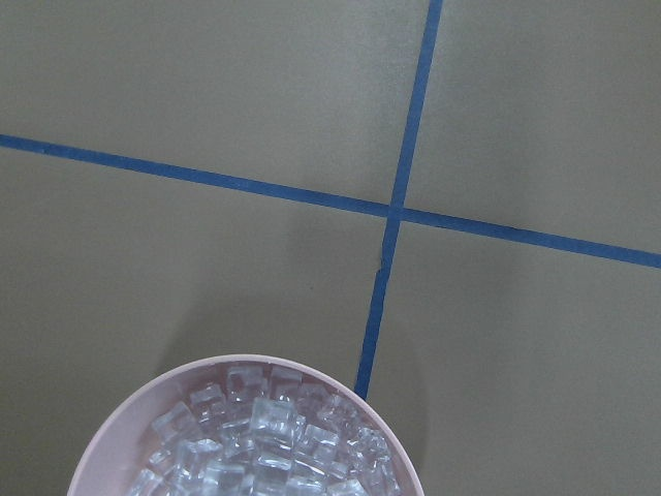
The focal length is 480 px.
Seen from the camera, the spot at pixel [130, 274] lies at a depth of 0.37 meters.
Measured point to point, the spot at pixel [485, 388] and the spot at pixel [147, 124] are 0.33 meters apart.
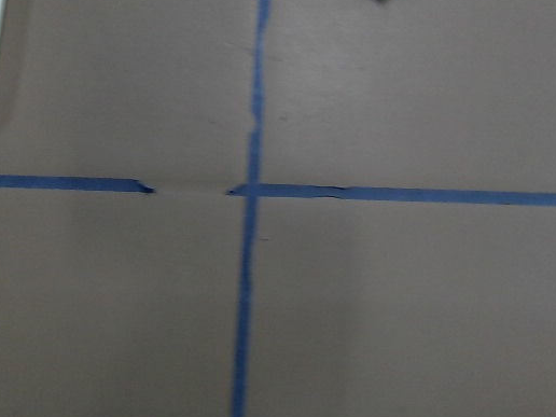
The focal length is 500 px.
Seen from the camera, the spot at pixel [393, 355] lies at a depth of 0.36 meters.
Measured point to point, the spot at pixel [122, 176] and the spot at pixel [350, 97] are 0.19 meters apart.
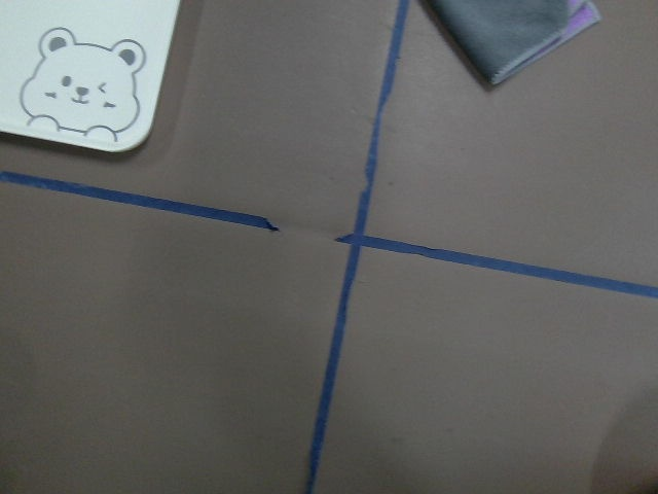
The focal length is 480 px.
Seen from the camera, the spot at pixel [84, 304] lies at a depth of 0.43 meters.
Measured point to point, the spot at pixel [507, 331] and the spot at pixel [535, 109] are 0.21 meters apart.
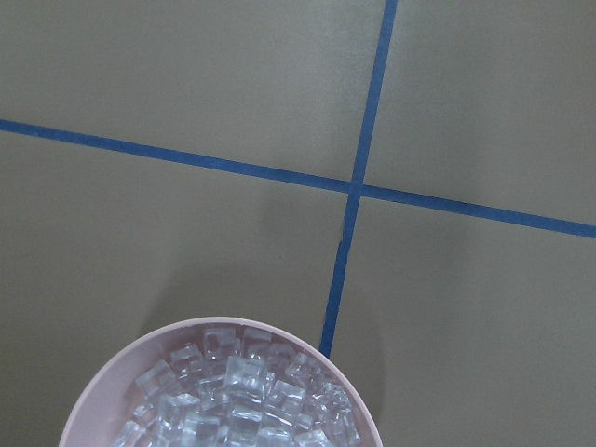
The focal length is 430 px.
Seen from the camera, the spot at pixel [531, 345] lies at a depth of 0.34 meters.
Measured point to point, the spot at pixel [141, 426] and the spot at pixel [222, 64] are 0.30 meters apart.
